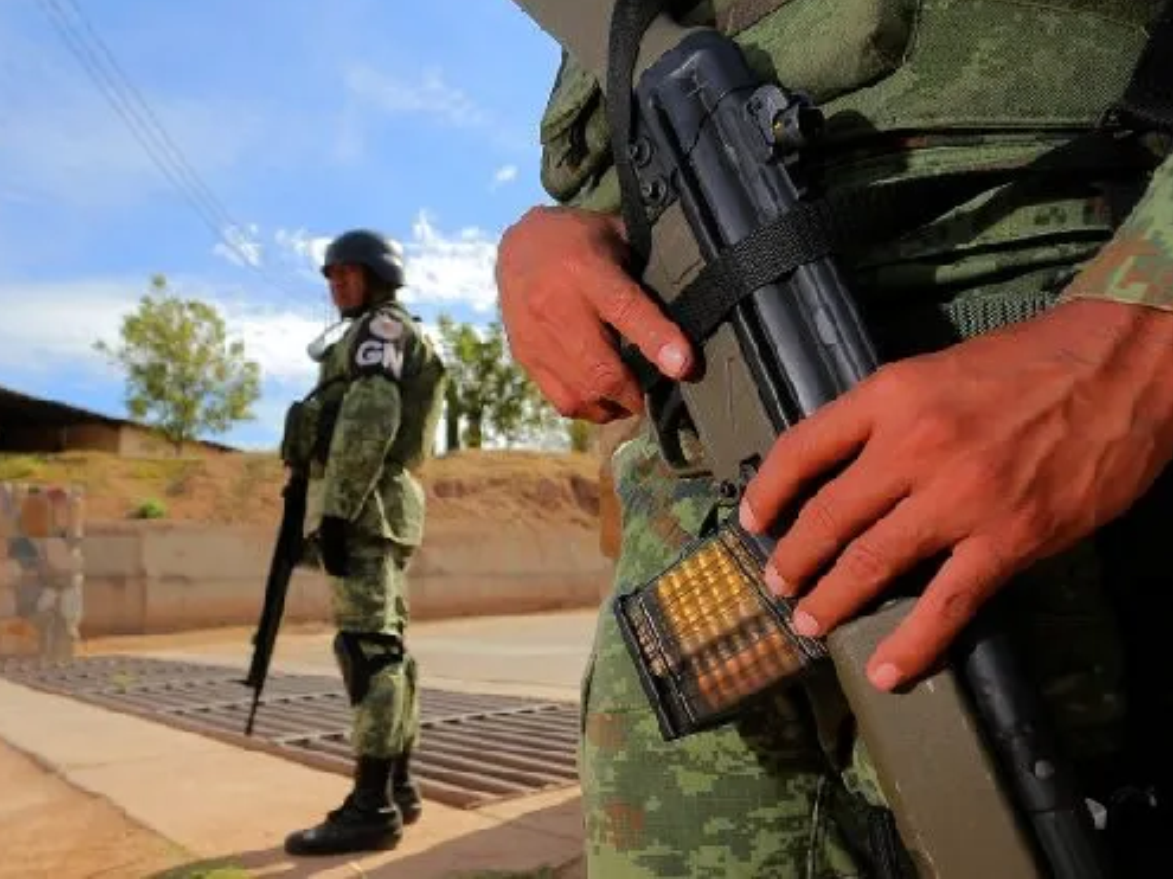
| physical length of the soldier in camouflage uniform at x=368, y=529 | 1.81 meters. |
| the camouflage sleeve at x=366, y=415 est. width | 0.19 meters. |
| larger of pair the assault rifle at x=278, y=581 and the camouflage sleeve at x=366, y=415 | The assault rifle. |
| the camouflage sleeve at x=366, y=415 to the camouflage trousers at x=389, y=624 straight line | 0.61 meters. |
